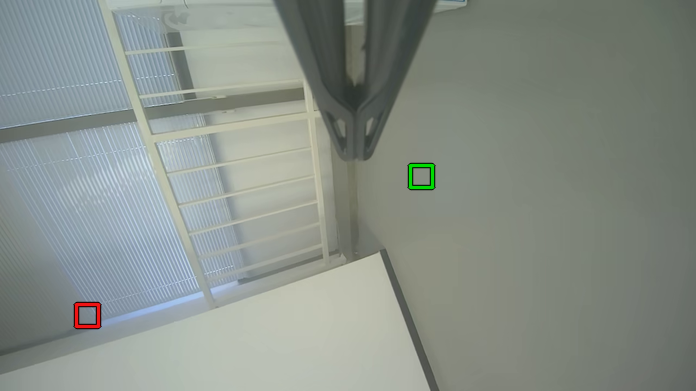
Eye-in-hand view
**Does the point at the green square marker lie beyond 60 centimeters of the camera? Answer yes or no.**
Yes

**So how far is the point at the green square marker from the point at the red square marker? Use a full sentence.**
The point at the red square marker lies at a distance from the point at the green square marker of about 180.1 centimeters.

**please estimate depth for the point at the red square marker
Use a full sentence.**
The point at the red square marker sits 132.3 centimeters from the camera.

